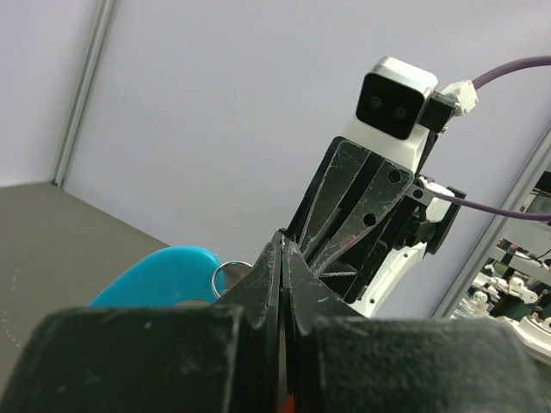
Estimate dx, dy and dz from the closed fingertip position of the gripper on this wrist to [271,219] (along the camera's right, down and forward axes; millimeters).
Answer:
(-21, 12, 666)

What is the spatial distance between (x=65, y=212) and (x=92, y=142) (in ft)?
0.723

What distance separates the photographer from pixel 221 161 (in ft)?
2.650

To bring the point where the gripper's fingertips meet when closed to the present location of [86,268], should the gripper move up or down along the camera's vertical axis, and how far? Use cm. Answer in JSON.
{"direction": "down", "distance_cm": 9.1}

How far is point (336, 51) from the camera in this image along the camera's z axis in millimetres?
715

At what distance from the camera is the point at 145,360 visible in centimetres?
3.1

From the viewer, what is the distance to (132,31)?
31.50 inches

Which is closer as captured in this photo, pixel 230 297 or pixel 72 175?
pixel 230 297

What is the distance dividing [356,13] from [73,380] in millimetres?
806

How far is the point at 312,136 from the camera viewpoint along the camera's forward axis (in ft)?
2.479

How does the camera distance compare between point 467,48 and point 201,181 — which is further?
point 201,181

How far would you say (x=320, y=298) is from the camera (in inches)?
3.34

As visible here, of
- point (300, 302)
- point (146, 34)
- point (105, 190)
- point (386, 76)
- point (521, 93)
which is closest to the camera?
point (300, 302)

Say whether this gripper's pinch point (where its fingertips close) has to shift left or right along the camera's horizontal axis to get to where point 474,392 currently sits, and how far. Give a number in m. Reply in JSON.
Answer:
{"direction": "right", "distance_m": 0.016}

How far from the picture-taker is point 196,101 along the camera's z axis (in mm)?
796

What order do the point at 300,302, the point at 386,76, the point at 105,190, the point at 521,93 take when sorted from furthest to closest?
the point at 105,190
the point at 521,93
the point at 386,76
the point at 300,302

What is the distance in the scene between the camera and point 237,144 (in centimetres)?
79.3

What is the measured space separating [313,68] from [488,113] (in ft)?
1.222

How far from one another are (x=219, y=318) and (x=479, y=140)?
79.5 centimetres

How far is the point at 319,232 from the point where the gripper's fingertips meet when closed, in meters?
0.056

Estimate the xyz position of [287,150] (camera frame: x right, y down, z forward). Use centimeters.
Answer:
(1.9, -13.0, 77.1)

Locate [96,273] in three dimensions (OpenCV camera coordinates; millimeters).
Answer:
(-329, 119, 599)

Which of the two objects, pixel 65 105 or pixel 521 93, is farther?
pixel 65 105

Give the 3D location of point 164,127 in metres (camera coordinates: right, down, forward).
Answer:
(-0.285, -0.195, 0.825)

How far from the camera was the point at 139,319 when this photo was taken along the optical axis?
34 mm

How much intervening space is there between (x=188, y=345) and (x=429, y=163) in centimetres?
76.9

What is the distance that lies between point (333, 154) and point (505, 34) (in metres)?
0.653
